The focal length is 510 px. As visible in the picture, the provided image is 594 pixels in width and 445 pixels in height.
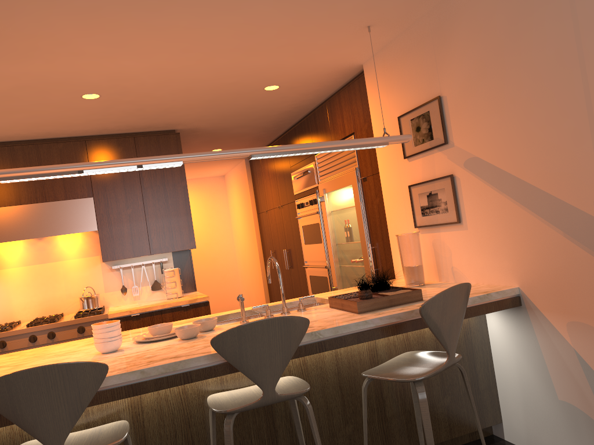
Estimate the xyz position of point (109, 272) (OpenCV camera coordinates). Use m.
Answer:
(-1.88, 0.50, 5.15)

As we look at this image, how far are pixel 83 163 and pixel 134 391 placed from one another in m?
1.19

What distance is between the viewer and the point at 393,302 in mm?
2686

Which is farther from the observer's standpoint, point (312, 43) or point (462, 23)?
point (312, 43)

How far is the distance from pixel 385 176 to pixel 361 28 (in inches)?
44.1

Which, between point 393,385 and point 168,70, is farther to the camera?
point 168,70

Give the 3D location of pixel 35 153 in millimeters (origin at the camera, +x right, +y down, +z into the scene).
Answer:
(-2403, -637, 4730)

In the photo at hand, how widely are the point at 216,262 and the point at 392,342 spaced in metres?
6.53

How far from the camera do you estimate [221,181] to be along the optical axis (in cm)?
917

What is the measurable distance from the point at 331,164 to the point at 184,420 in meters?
3.01

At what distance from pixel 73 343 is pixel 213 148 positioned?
379cm

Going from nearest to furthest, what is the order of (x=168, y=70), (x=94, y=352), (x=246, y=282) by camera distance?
(x=94, y=352) → (x=168, y=70) → (x=246, y=282)

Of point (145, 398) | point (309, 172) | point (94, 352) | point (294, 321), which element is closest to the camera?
point (294, 321)

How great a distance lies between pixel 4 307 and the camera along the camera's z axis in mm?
4829

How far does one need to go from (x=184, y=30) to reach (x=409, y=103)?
1.52 m

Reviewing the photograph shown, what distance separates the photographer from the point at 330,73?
162 inches

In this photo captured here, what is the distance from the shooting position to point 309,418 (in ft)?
7.31

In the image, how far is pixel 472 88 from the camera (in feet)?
9.38

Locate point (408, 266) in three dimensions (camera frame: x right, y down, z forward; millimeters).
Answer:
(718, 282, 3309)

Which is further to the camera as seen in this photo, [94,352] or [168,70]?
[168,70]

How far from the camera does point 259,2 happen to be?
8.80 ft

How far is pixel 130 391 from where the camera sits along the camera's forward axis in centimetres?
207

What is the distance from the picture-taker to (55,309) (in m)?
4.97
